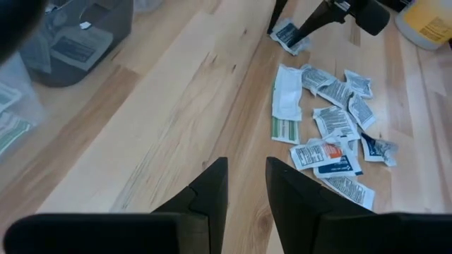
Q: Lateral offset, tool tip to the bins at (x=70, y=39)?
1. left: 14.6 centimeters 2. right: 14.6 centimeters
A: 1
